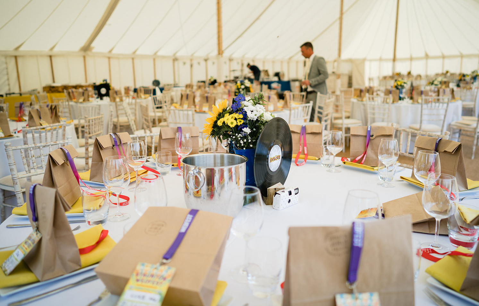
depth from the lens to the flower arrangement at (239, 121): 127.1 centimetres
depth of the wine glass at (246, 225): 91.4 centimetres
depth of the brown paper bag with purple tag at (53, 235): 91.7 centimetres
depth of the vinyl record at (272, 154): 127.2 centimetres
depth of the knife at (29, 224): 114.4 centimetres
